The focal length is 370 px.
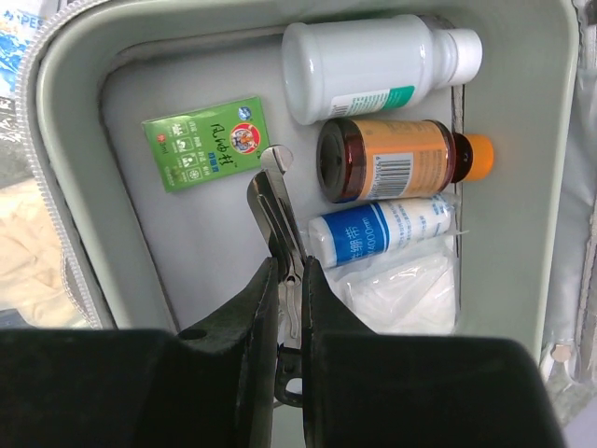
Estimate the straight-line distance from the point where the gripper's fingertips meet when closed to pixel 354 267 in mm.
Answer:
94

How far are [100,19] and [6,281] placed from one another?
0.494 feet

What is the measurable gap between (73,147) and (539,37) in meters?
0.203

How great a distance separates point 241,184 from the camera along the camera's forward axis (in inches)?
8.05

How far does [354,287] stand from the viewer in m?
0.240

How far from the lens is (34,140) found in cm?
10.6

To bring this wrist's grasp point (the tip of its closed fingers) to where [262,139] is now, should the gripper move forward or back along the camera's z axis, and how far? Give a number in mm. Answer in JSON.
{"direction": "forward", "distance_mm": 37}

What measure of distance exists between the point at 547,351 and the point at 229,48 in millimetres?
254

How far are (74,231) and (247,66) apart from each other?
11.7cm

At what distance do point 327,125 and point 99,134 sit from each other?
11.0 cm

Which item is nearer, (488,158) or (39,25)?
(39,25)

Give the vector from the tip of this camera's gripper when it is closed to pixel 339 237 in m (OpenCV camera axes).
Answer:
(0.024, -0.010, 0.054)

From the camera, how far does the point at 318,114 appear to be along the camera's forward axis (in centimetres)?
17.2

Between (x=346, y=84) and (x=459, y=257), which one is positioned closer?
(x=346, y=84)

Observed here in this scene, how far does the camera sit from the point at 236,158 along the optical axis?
0.605 ft

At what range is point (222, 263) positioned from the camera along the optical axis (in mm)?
214

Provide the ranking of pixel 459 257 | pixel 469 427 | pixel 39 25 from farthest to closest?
1. pixel 459 257
2. pixel 39 25
3. pixel 469 427

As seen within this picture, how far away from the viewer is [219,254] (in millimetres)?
212

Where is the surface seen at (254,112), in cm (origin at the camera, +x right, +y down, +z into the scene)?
(-2.6, -5.4, 18.1)

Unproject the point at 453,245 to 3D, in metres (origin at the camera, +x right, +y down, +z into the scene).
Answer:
(0.109, 0.017, 0.270)

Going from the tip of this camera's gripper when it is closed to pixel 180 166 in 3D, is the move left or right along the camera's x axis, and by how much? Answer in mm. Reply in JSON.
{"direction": "left", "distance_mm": 55}

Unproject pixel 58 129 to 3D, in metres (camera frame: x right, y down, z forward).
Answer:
(-0.076, -0.028, 0.111)

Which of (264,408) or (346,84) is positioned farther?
(346,84)

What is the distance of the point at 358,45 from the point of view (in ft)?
0.534

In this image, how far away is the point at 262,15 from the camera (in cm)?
14.4

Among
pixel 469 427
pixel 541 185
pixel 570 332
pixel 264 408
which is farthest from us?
pixel 570 332

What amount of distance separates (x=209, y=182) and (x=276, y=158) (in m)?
0.071
